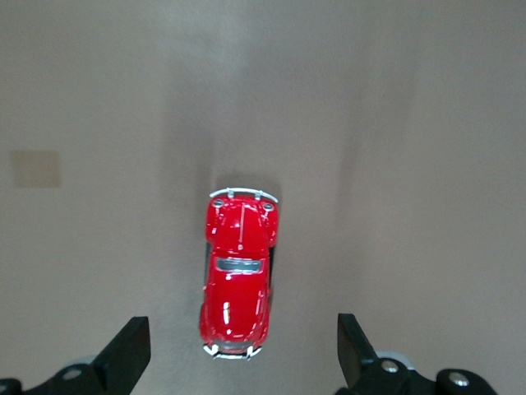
<question>Hey, how wide's the toy car? [mm] Number only.</question>
<answer>38</answer>
<question>What's the span of the toy car along its longest direction? [mm] Number only.</question>
<answer>110</answer>
<question>Tell me the distance from the viewpoint to the toy car. [mm] Number only.</question>
<answer>184</answer>
